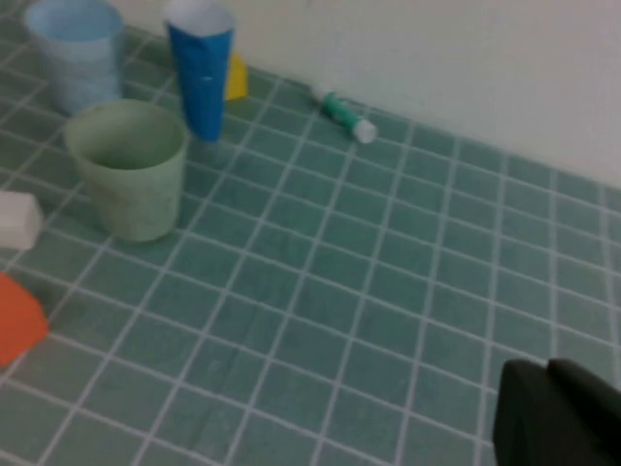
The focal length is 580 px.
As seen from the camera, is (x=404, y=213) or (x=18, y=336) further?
(x=404, y=213)

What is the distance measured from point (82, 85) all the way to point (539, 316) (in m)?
0.428

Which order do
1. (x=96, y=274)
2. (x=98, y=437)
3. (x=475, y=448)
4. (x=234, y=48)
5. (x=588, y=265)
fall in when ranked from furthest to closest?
(x=234, y=48) > (x=588, y=265) > (x=96, y=274) > (x=475, y=448) > (x=98, y=437)

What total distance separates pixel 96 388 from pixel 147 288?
0.082 metres

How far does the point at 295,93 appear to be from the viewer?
621 millimetres

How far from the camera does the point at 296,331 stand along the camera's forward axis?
42.3cm

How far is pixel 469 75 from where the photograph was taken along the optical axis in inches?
22.67

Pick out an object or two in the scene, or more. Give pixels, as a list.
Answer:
- green cup (131, 170)

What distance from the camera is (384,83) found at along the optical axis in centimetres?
61.0

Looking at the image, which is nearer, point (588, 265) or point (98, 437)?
point (98, 437)

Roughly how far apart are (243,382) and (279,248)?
4.87 inches

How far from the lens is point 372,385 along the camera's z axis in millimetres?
405

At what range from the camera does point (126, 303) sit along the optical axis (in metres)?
0.414

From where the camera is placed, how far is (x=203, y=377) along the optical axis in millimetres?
387

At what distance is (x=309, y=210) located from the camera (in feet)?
1.666

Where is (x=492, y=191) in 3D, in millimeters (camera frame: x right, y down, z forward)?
(183, -47, 569)

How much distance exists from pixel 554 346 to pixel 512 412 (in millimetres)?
389

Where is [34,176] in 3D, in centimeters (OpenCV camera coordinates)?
(-21.7, -5.2, 47.8)
